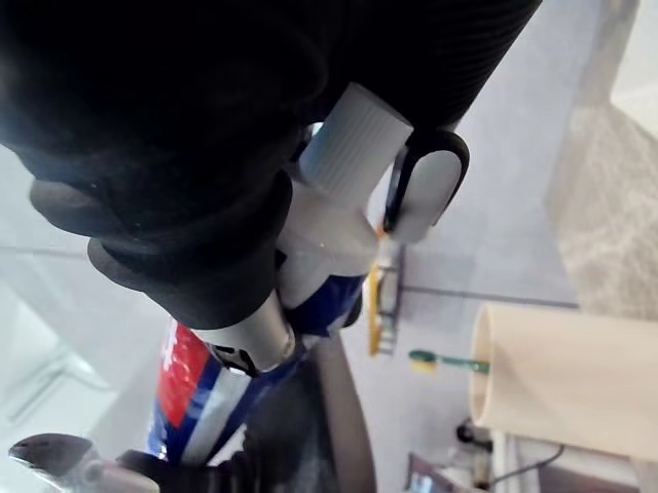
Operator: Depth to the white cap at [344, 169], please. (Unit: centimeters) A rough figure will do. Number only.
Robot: 8
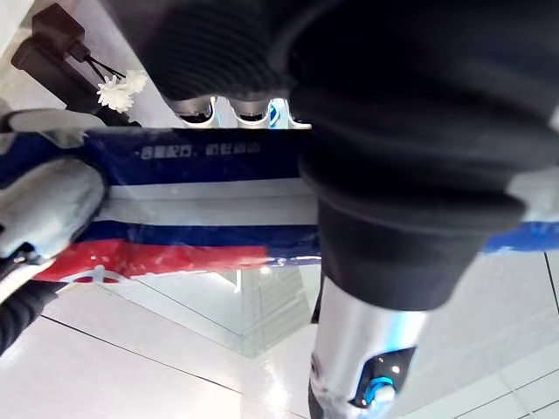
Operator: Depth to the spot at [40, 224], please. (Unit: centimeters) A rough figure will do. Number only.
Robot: 8
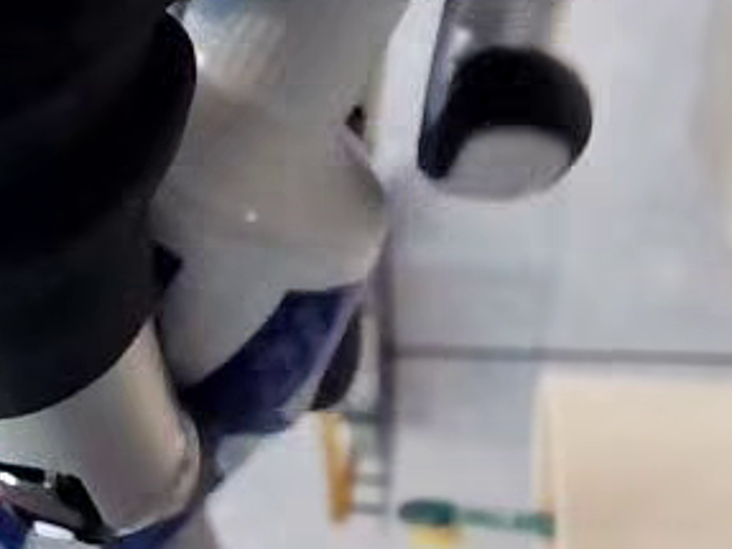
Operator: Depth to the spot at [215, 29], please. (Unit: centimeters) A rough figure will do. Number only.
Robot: 8
